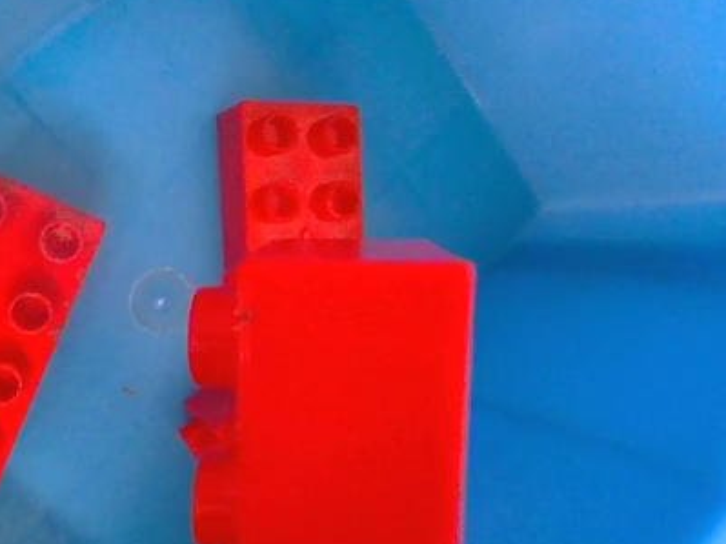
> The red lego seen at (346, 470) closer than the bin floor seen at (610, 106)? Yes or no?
Yes.
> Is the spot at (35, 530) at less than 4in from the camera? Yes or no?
No.
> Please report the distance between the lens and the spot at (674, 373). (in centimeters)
Somewhere near 14.9cm.
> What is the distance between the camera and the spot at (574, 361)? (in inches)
The camera is 6.7in from the spot at (574, 361).
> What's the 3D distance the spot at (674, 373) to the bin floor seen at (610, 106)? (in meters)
0.071m
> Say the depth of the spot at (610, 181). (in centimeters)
It's about 20.6cm away.
